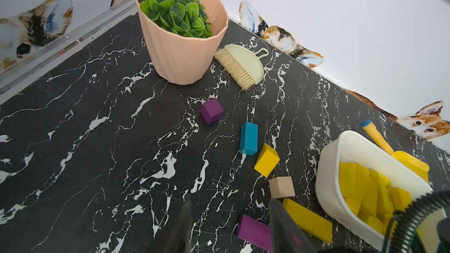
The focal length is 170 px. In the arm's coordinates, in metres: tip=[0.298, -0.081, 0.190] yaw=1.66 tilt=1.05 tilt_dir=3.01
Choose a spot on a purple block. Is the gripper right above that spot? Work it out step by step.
Purple block: pixel (254, 231)
Spot straight below the gripper: (185, 216)
Offset right in the picture ≈ 0.097 m
Offset up in the picture ≈ -0.018 m
Picture right, in the arm's axes = (cos(yaw), sin(yaw)) = (cos(1.66), sin(1.66)) = (-0.089, 0.996)
Picture up, in the arm's axes = (-sin(yaw), cos(yaw)) = (-0.996, -0.089)
Move = offset right × picture right + offset up × picture up = 0.097 × (-0.089, 0.996) + (-0.018) × (-0.996, -0.089) = (0.009, 0.098) m
New position = tip + move = (0.298, -0.081) + (0.009, 0.098) = (0.307, 0.017) m
Length of the move = √(0.009² + 0.098²) = 0.098 m
Lined up (within 0.02 m)? 0.098 ≥ 0.02, so no
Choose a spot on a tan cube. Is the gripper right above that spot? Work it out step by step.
Tan cube: pixel (280, 183)
Spot straight below the gripper: (185, 216)
Offset right in the picture ≈ 0.143 m
Offset up in the picture ≈ 0.044 m
Picture right, in the arm's axes = (cos(yaw), sin(yaw)) = (cos(1.66), sin(1.66)) = (-0.089, 0.996)
Picture up, in the arm's axes = (-sin(yaw), cos(yaw)) = (-0.996, -0.089)
Move = offset right × picture right + offset up × picture up = 0.143 × (-0.089, 0.996) + 0.044 × (-0.996, -0.089) = (-0.057, 0.139) m
New position = tip + move = (0.298, -0.081) + (-0.057, 0.139) = (0.241, 0.058) m
Length of the move = √((-0.057)² + 0.139²) = 0.150 m
Lined up (within 0.02 m)? 0.150 ≥ 0.02, so no
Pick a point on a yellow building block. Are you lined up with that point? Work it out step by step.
Yellow building block: pixel (269, 159)
Spot straight below the gripper: (185, 216)
Offset right in the picture ≈ 0.130 m
Offset up in the picture ≈ 0.083 m
Picture right, in the arm's axes = (cos(yaw), sin(yaw)) = (cos(1.66), sin(1.66)) = (-0.089, 0.996)
Picture up, in the arm's axes = (-sin(yaw), cos(yaw)) = (-0.996, -0.089)
Move = offset right × picture right + offset up × picture up = 0.130 × (-0.089, 0.996) + 0.083 × (-0.996, -0.089) = (-0.094, 0.122) m
New position = tip + move = (0.298, -0.081) + (-0.094, 0.122) = (0.204, 0.041) m
Length of the move = √((-0.094)² + 0.122²) = 0.154 m
Lined up (within 0.02 m)? 0.154 ≥ 0.02, so no
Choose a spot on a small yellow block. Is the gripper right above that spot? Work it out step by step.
Small yellow block: pixel (346, 167)
Spot straight below the gripper: (185, 216)
Offset right in the picture ≈ 0.272 m
Offset up in the picture ≈ 0.073 m
Picture right, in the arm's axes = (cos(yaw), sin(yaw)) = (cos(1.66), sin(1.66)) = (-0.089, 0.996)
Picture up, in the arm's axes = (-sin(yaw), cos(yaw)) = (-0.996, -0.089)
Move = offset right × picture right + offset up × picture up = 0.272 × (-0.089, 0.996) + 0.073 × (-0.996, -0.089) = (-0.097, 0.264) m
New position = tip + move = (0.298, -0.081) + (-0.097, 0.264) = (0.201, 0.183) m
Length of the move = √((-0.097)² + 0.264²) = 0.281 m
Lined up (within 0.02 m)? 0.281 ≥ 0.02, so no
